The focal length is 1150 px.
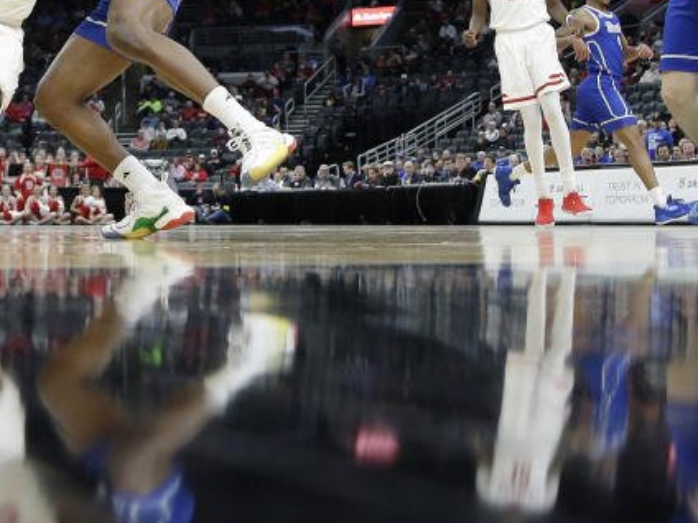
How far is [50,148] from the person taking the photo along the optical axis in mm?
19592

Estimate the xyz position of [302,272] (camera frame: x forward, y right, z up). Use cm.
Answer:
(179, -7, -2)

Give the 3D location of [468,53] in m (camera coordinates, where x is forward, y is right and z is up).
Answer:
(22.53, 2.37, 4.13)

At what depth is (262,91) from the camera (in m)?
24.5

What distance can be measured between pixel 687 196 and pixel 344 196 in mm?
4633

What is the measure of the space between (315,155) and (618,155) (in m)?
9.43

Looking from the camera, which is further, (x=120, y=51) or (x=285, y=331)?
(x=120, y=51)

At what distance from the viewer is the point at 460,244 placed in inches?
121

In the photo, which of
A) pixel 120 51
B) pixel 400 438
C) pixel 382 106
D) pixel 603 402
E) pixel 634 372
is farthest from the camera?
pixel 382 106

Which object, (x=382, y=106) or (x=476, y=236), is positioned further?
(x=382, y=106)

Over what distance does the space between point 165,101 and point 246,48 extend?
3901mm

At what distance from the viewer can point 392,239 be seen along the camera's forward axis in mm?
3461

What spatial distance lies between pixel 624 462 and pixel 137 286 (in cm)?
110

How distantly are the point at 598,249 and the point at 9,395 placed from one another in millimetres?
2296

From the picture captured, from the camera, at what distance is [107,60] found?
12.8ft

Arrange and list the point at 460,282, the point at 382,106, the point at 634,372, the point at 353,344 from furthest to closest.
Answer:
the point at 382,106, the point at 460,282, the point at 353,344, the point at 634,372

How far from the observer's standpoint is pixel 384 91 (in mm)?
20945

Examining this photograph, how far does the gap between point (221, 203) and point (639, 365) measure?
14118 mm

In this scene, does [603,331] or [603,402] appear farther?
[603,331]

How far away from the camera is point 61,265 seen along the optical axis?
196 centimetres

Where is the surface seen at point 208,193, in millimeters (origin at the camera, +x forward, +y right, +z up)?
(15948, -1955, 955)

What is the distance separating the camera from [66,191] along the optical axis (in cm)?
1537

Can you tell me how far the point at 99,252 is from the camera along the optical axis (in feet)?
8.47
